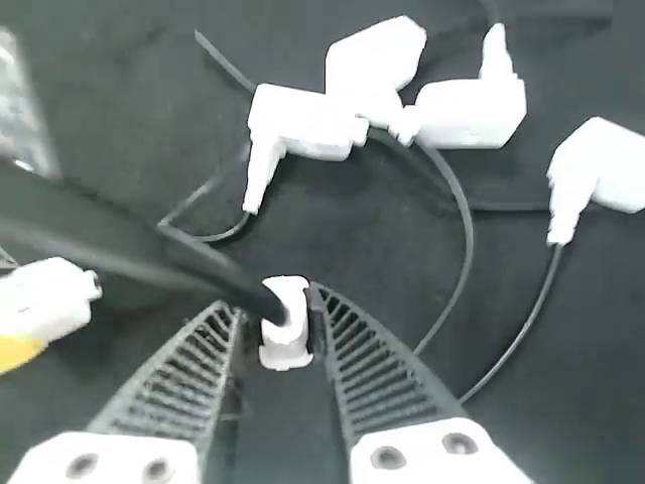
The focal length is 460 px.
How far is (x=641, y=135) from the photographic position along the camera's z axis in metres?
0.244

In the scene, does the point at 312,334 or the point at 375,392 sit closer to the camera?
the point at 375,392

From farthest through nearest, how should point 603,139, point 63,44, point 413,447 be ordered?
1. point 63,44
2. point 603,139
3. point 413,447

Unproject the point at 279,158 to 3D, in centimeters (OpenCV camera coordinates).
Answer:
(-1.9, -3.8, 23.2)

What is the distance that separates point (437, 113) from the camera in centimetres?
22.3

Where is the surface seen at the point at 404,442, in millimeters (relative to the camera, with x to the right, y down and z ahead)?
(15, 35, 77)

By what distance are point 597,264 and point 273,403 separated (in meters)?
0.166

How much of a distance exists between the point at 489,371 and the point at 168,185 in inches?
7.02

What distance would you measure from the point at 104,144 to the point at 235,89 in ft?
0.248

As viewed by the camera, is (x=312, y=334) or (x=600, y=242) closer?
(x=312, y=334)

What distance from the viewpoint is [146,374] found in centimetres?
9.1

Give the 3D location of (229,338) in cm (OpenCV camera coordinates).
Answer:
(-2.0, 2.4, 10.7)

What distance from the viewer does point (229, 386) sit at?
0.308ft

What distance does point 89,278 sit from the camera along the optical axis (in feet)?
0.654

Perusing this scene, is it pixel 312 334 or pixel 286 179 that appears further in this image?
pixel 286 179

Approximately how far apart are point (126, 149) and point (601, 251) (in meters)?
0.245

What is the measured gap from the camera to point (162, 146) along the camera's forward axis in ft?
0.796

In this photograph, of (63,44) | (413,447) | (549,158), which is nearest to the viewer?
(413,447)

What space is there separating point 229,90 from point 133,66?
0.187 feet

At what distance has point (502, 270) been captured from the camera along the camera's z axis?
22.0 centimetres

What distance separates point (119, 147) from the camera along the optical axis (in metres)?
0.243

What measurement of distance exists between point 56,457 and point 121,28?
0.259 meters

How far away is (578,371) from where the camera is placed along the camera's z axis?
20.6cm
